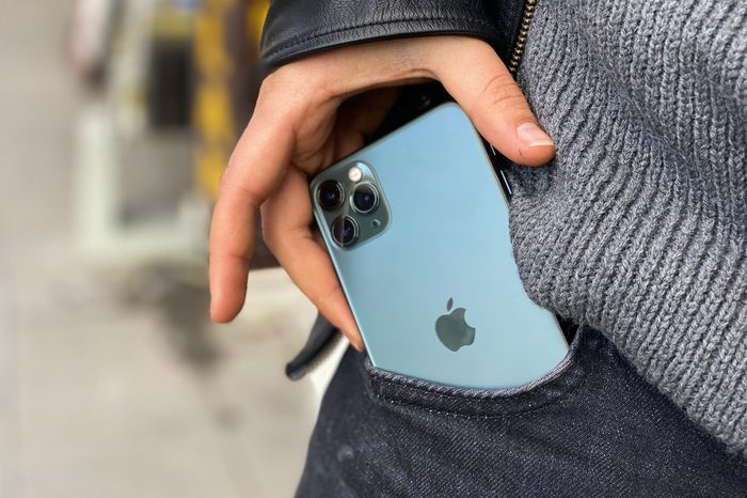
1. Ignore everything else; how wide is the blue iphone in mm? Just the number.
69
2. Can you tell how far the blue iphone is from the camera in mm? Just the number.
477
